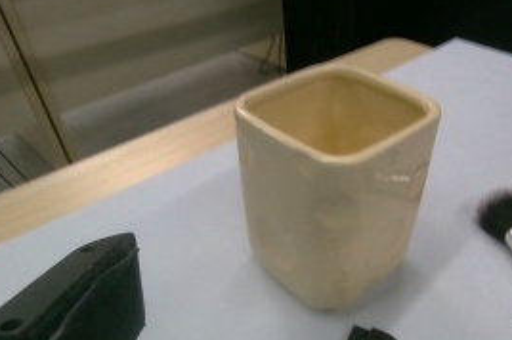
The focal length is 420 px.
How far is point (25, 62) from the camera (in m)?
1.176
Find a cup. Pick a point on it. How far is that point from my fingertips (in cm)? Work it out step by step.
Where the fingertips would meet: at (324, 249), depth ≈ 11.4 cm
Cup: at (337, 184), depth ≈ 17.2 cm
Ahead = object depth - fingertip depth = 17.2 - 11.4 = 5.8 cm
Right of the fingertips ≈ 1.0 cm
Down from the fingertips ≈ -2.3 cm
Distance = √(ahead² + right² + down²) = √(5.8² + 1.0² + (-2.3)²) = 6.3 cm
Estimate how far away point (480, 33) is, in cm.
90.4
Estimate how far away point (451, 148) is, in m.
0.367
